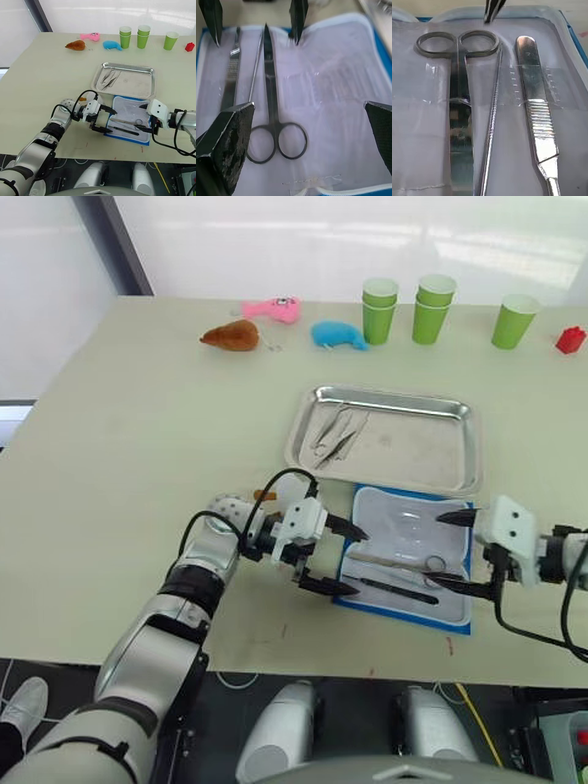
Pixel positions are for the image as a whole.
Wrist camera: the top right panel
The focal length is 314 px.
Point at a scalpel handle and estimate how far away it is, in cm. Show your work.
Position in the image: (538, 129)
Edges: (531, 142), (555, 137)
Span in the image = √((555 - 531)² + (142 - 137)²) = 25 px
Physical span ≈ 1.0 cm
Distance = focal length × physical span / span in the image = 314 × 1.0 / 25 = 12.6 cm
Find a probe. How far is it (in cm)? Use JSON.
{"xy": [486, 145], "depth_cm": 12.3}
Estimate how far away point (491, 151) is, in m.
0.12
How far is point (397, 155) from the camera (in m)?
0.12
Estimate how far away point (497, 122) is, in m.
0.13
